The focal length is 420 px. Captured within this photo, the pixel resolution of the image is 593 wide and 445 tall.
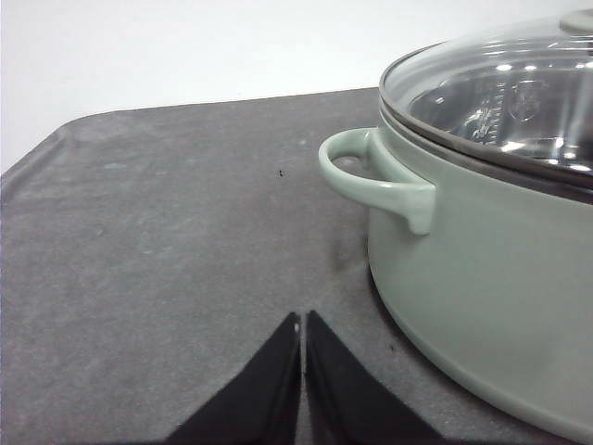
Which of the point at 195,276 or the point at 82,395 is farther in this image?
the point at 195,276

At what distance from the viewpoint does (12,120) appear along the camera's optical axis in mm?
705

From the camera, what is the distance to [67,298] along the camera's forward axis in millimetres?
327

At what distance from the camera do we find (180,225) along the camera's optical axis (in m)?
0.402

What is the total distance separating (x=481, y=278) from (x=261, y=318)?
0.542 feet

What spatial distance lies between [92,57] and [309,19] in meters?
0.348

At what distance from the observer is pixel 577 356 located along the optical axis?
155 mm

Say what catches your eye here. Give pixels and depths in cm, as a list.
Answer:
- desk [167,241]: 38.2 cm

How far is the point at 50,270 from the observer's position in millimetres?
359

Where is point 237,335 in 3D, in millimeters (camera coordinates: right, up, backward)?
(-47, -76, -282)

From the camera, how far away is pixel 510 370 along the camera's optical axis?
0.184 meters

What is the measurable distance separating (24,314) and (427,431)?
0.338 metres

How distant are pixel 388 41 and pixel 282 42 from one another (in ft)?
0.571

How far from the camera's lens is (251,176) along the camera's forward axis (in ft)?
1.569

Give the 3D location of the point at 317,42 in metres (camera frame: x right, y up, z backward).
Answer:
(0.014, 0.290, -0.681)

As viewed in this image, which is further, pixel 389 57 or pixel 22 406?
pixel 389 57

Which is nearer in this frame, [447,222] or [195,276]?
[447,222]

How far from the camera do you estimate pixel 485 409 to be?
0.224m
